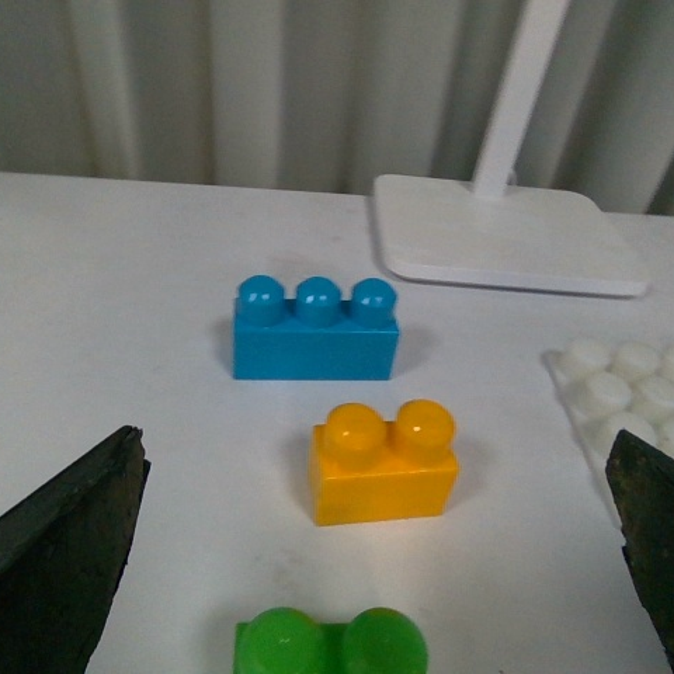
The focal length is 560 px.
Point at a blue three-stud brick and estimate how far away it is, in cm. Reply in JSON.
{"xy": [313, 336], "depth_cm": 32.0}
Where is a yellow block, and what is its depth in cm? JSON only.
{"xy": [377, 469], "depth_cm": 24.6}
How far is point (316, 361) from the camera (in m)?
0.33
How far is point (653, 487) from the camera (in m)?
0.09
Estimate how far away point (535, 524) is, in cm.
27.5
